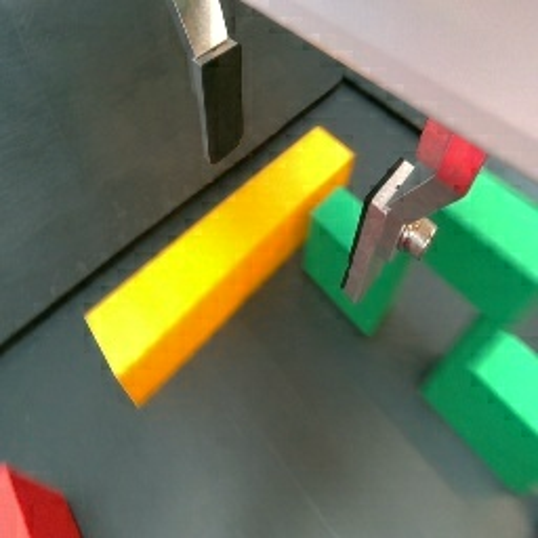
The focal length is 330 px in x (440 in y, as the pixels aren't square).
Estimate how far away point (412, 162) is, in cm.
30.4
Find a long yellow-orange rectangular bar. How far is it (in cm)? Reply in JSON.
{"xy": [148, 328], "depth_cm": 18.1}
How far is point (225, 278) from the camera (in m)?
0.201
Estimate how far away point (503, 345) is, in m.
0.171
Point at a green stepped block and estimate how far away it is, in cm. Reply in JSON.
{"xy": [484, 244], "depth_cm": 13.2}
